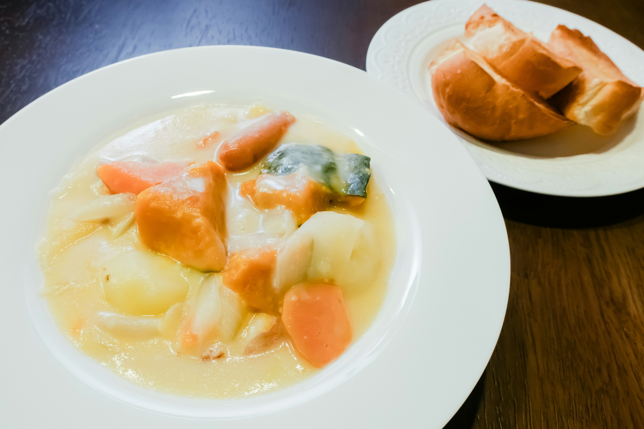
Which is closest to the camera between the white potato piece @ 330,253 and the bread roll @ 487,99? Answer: The white potato piece is in front.
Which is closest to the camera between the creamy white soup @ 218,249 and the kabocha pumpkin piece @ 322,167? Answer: The creamy white soup is in front.
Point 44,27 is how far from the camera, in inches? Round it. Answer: Depth: 14 inches.
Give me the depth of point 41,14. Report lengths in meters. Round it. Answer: Point 41,14 sits about 0.36 meters away.
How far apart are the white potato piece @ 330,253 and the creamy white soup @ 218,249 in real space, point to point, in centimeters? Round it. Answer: That's roughly 5 centimeters.
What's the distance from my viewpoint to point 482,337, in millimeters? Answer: 172 millimeters, roughly.
